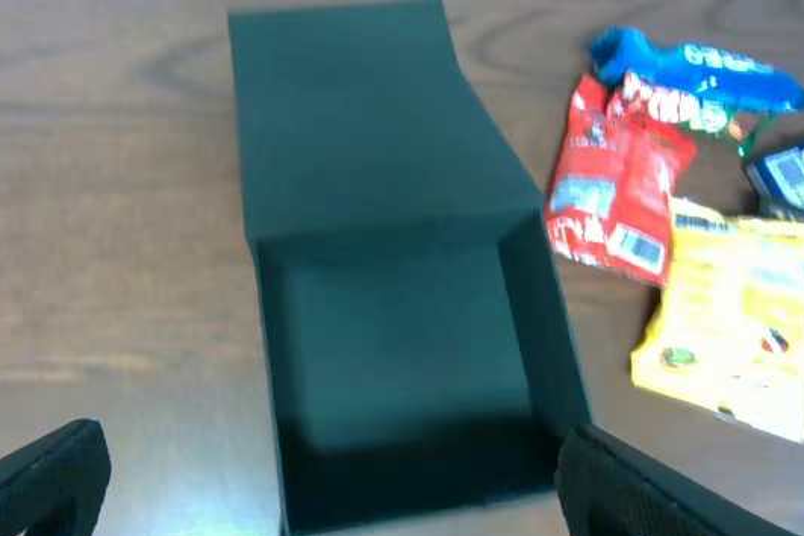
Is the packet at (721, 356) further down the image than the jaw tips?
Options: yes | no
no
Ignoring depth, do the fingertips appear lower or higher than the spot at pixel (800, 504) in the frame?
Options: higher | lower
higher
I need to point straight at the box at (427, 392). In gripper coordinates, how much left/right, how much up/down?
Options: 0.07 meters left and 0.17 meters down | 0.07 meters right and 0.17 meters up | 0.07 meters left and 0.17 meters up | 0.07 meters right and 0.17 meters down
0.07 meters right and 0.17 meters down
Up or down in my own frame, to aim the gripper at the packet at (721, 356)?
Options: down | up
down
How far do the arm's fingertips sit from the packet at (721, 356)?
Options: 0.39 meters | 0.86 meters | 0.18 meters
0.39 meters
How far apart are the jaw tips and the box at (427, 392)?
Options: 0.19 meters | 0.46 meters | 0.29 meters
0.29 meters
